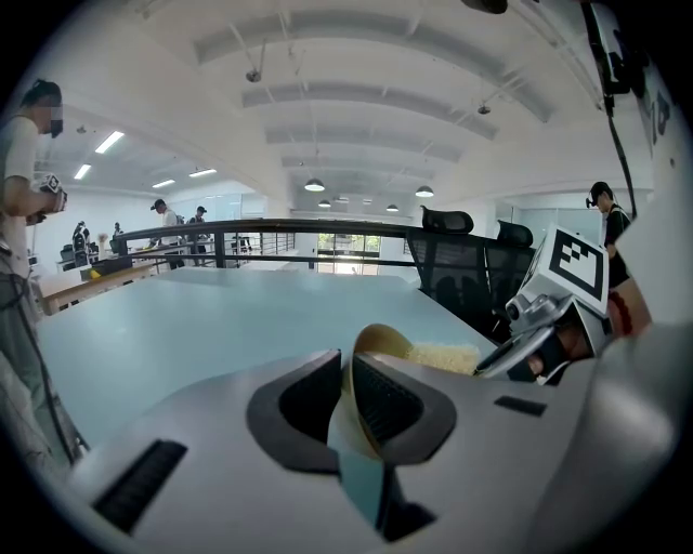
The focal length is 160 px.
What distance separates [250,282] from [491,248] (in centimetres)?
137.5

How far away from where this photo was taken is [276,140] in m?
3.42

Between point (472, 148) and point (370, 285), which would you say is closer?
point (370, 285)

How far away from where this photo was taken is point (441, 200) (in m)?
5.22

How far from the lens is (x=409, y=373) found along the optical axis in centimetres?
7.1

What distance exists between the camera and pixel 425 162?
13.748ft

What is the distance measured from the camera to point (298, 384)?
0.226 ft

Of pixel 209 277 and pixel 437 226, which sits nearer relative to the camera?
pixel 209 277

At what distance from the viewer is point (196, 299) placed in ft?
1.26

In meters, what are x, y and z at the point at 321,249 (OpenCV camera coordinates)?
(-1.149, -1.114, 7.464)

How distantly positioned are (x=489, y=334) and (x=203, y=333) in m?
1.16

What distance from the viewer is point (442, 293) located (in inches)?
27.08

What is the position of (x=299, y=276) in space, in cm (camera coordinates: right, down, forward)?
(-20.3, 1.3, 69.8)

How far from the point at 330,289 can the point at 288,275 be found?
0.845ft

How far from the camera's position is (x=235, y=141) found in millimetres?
2423

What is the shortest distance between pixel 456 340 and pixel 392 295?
26.2 cm

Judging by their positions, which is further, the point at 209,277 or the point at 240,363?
the point at 209,277

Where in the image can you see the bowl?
[379,337]
